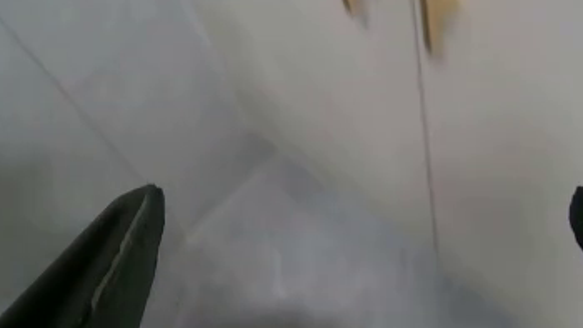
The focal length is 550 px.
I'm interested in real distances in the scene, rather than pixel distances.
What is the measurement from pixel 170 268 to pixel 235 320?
17.2cm

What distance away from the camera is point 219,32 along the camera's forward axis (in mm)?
883

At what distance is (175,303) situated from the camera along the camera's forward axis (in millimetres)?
976

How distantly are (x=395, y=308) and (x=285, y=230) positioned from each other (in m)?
0.247

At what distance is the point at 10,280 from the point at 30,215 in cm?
12.0

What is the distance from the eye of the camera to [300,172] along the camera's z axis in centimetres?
105.0

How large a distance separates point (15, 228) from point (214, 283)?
12.87 inches

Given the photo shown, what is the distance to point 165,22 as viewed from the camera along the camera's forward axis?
85.7 cm

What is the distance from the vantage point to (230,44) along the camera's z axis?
0.880 metres

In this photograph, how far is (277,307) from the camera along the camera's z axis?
3.026 feet

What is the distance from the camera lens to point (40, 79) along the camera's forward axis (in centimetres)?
77.7

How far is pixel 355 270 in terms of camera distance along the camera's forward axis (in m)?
0.922

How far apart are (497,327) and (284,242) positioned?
1.282 ft

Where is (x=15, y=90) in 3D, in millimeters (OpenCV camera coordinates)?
(-365, -96, 763)

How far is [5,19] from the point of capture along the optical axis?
71.7cm

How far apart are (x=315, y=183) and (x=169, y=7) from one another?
39.4 centimetres

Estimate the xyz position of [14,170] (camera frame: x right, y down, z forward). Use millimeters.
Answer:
(-395, 12, 810)

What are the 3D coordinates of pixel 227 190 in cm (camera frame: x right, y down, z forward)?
(-12.2, 5.3, 106.6)
